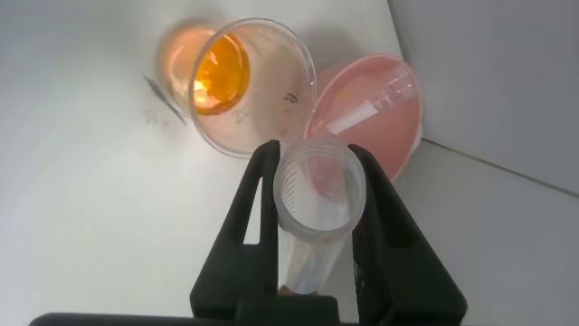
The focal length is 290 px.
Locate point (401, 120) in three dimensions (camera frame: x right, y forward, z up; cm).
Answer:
(12.3, 31.7, 4.9)

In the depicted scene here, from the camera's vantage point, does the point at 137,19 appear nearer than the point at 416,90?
Yes

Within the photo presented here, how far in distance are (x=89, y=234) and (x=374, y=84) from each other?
0.991 feet

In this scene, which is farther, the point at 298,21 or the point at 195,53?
the point at 298,21

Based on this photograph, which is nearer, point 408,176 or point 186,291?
point 186,291

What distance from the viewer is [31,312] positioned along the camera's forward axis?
25.1 cm

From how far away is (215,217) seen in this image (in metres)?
0.31

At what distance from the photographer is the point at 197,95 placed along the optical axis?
25.0 cm

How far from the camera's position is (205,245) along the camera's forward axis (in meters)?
0.32

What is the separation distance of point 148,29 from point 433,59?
0.983ft

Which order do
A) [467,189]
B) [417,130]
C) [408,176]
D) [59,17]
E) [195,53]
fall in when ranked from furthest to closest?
[408,176], [467,189], [417,130], [195,53], [59,17]

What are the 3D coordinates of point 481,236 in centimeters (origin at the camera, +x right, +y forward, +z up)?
(24.5, 36.7, -8.9)

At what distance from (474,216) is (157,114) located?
0.39 metres

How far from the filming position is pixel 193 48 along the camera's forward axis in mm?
235

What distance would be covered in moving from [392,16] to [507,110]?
0.16 meters

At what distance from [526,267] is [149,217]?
0.42m

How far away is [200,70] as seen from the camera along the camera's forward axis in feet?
0.80

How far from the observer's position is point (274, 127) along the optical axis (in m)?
0.30

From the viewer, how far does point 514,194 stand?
1.183 feet

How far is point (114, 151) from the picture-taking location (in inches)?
9.33

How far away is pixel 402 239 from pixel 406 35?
0.33 meters

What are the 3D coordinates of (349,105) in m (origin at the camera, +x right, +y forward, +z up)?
(0.067, 0.316, 0.065)

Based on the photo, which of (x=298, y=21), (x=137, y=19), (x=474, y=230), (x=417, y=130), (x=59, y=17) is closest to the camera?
(x=59, y=17)
